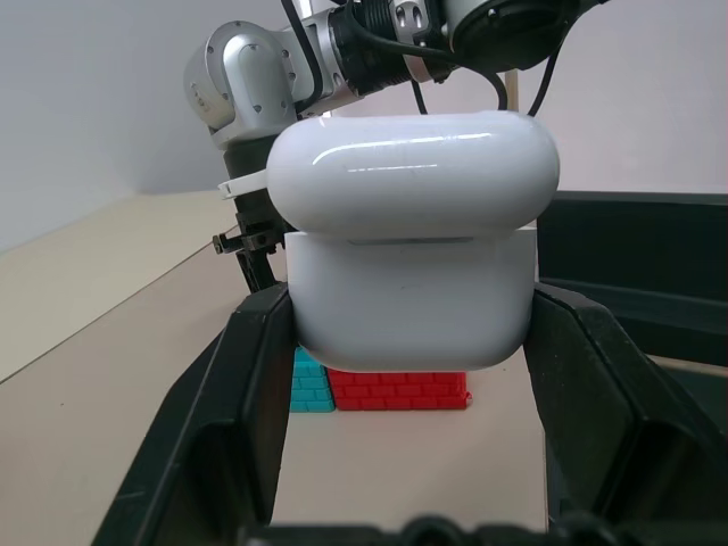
Check: the spot at (168, 302) nearer than 300 mm to camera?
(a) No
(b) Yes

(a) No

How far away does the lid at (415, 172) sit from the point where this was shot?
(a) 135 mm
(b) 70 mm

(b) 70 mm

Tell me which of the spot at (271, 99) and the spot at (530, 259) sits nearer to the lens.
(a) the spot at (530, 259)
(b) the spot at (271, 99)

(a) the spot at (530, 259)

At what distance from the camera does the spot at (408, 232) appear?
(a) 153 mm
(b) 299 mm
(c) 78 mm

(c) 78 mm

